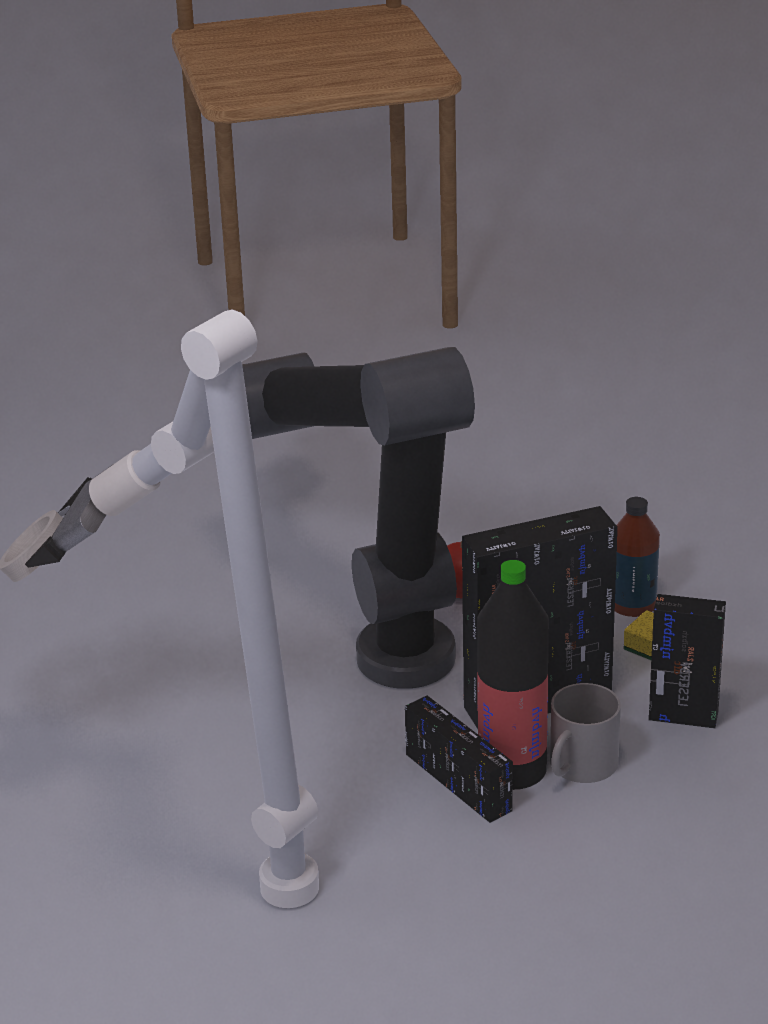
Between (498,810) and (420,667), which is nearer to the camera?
(498,810)

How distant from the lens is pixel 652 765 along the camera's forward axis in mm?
2738

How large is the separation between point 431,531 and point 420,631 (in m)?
0.170

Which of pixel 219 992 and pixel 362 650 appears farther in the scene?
pixel 362 650

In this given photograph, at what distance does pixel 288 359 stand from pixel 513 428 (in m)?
0.651

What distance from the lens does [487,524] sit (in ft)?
10.608

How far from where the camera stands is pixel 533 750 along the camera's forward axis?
2.681 metres

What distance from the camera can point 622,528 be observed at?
2.964 m

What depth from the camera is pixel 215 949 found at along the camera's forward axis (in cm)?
247.8

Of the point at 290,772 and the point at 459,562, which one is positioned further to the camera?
the point at 459,562

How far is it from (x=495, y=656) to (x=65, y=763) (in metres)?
0.597

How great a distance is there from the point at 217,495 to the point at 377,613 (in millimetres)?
586

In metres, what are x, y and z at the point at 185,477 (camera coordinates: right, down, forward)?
(-0.314, -0.055, 3.375)

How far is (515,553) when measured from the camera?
2.680 meters

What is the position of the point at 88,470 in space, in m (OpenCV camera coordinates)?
(-0.472, -0.066, 3.402)

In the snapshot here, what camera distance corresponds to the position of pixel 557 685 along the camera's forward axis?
9.236 feet

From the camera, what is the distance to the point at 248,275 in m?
3.985
